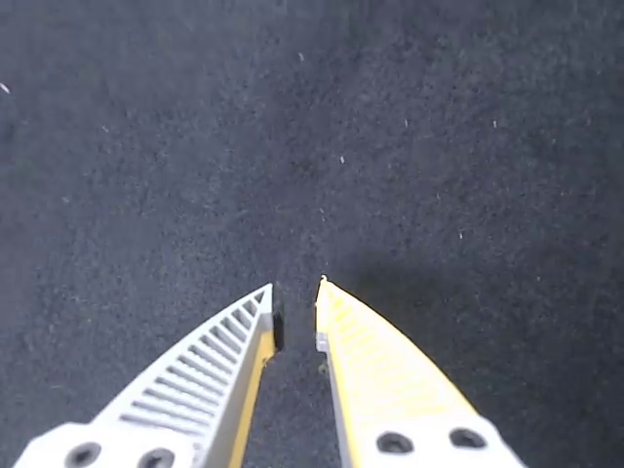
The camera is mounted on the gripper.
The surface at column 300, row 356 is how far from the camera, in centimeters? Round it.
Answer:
15
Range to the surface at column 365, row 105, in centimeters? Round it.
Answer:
14
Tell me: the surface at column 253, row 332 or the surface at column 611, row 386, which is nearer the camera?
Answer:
surface at column 253, row 332
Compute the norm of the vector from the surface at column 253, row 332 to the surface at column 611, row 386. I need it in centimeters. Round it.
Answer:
11
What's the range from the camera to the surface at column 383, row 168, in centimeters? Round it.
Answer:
14
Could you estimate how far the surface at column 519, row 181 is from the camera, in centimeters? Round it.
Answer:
14
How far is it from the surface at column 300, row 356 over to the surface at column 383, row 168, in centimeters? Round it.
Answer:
7
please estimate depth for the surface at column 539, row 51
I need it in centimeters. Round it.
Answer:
13
